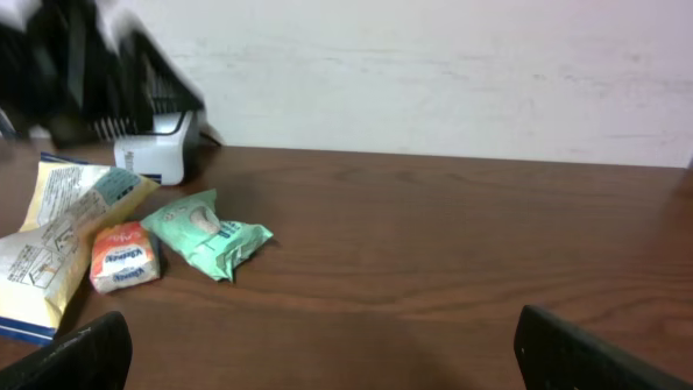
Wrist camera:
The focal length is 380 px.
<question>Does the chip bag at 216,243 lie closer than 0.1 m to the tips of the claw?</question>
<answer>no</answer>
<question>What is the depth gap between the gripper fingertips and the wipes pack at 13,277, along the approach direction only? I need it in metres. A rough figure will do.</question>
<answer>approx. 0.16 m</answer>
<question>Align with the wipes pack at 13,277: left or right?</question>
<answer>left</answer>
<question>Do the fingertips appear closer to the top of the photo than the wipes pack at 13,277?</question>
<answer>no</answer>
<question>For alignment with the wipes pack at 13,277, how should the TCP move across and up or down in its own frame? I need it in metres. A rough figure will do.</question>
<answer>0.23 m to the left / 0.09 m down</answer>
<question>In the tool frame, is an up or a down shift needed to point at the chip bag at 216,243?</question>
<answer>down</answer>
